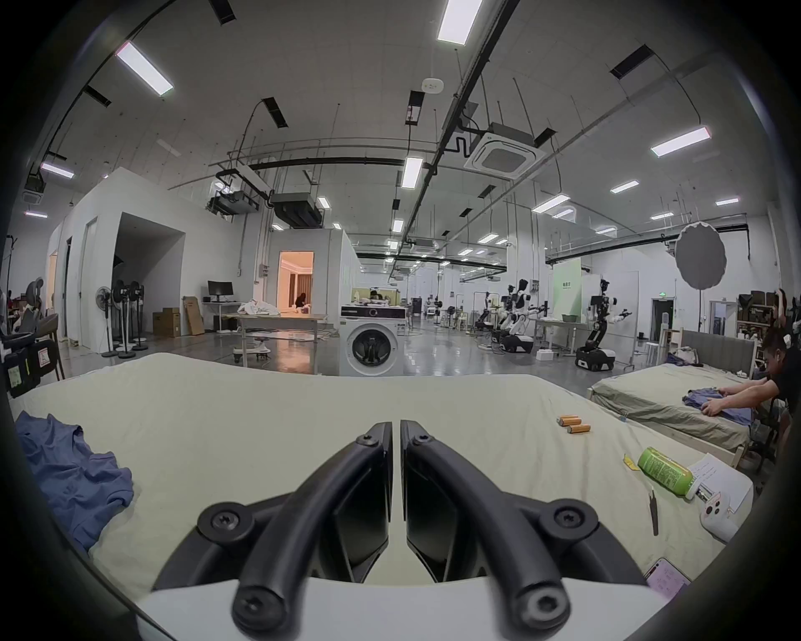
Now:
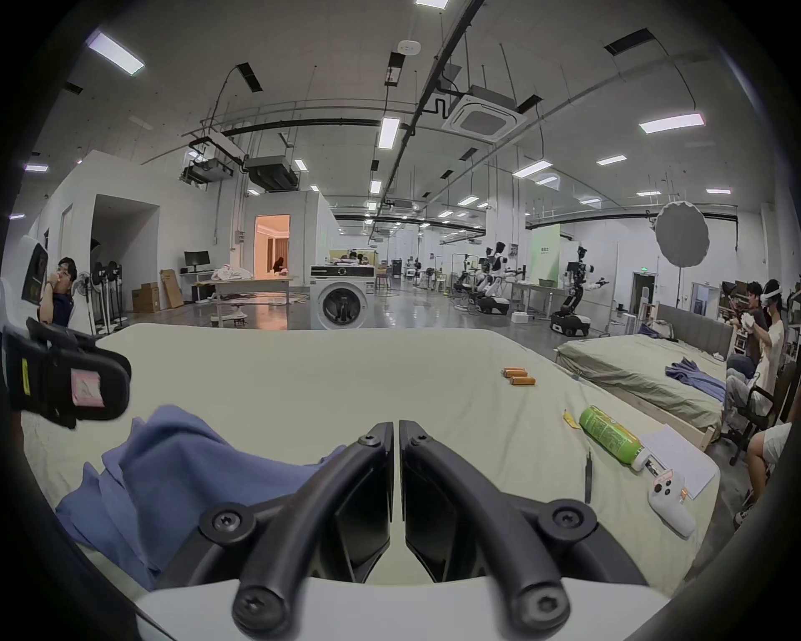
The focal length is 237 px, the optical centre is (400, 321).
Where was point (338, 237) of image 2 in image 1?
[359, 274]
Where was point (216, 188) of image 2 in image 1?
[242, 221]
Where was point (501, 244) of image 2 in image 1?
[523, 282]
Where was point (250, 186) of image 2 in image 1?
[275, 221]
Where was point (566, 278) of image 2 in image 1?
[590, 312]
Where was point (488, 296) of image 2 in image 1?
[512, 335]
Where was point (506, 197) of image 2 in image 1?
[525, 233]
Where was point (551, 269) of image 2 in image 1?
[573, 304]
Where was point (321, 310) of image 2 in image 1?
[351, 351]
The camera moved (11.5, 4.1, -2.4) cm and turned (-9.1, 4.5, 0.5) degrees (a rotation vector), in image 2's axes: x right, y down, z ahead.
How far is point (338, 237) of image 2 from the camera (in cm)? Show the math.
Same point in image 1: (359, 274)
Lens distortion: small
With the camera's turn undone = (359, 274) rotated by (9.1, -4.5, -0.5) degrees = (336, 232)
Shift in y = 232 − 237 = -5 px, too small to triangulate
Depth ≈ 791.0 cm
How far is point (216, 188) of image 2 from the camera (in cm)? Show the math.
Same point in image 1: (242, 221)
Lens distortion: too large to triangulate
Depth ≈ 468.0 cm
